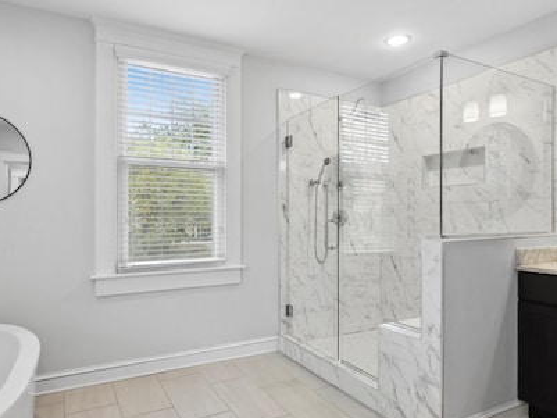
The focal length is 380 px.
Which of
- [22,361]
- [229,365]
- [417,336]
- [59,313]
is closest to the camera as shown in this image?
[22,361]

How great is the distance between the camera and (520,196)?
8.32 feet

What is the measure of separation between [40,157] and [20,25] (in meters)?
0.86

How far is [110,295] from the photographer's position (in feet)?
8.71

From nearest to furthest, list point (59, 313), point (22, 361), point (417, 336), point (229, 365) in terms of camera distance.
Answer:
point (22, 361) < point (417, 336) < point (59, 313) < point (229, 365)

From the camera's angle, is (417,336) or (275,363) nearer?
(417,336)

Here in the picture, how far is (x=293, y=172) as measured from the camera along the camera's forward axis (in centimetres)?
334

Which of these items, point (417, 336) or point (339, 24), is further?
point (339, 24)

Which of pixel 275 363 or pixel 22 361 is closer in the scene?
pixel 22 361

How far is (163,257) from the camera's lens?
2.87m

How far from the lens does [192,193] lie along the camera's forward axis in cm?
299

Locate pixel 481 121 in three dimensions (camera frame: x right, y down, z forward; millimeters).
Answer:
(1298, -559, 2552)

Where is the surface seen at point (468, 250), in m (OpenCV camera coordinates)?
(1.01, 0.23, 2.10)

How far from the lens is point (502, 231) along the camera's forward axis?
2357 mm

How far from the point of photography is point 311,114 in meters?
3.25

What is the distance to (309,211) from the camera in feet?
10.6

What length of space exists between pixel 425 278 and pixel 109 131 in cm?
225

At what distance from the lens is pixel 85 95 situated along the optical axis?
103 inches

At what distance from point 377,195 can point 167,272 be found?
1692 millimetres

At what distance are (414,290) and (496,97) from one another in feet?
4.46

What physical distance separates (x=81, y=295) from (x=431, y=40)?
3.23 meters

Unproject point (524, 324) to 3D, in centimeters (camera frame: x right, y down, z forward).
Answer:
(143, 67, 229)

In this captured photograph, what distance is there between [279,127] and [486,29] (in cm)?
168
